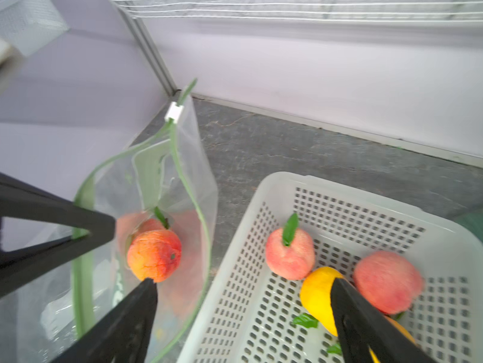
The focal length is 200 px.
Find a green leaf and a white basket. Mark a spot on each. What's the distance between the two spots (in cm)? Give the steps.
Green leaf: at (289, 228), depth: about 30.5 cm
White basket: at (354, 222), depth: about 29.9 cm
Difference across the image: about 9.4 cm
Depth difference = 30.5 - 29.9 = 0.6 cm
Straight-line distance = sqrt(difference across the image^2 + depth difference^2) = sqrt(9.4^2 + 0.6^2) = 9.4 cm
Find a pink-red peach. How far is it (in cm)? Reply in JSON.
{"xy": [388, 280], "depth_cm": 24.7}
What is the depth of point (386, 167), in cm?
39.7
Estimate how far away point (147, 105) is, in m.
0.661
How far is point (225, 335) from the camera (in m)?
0.276
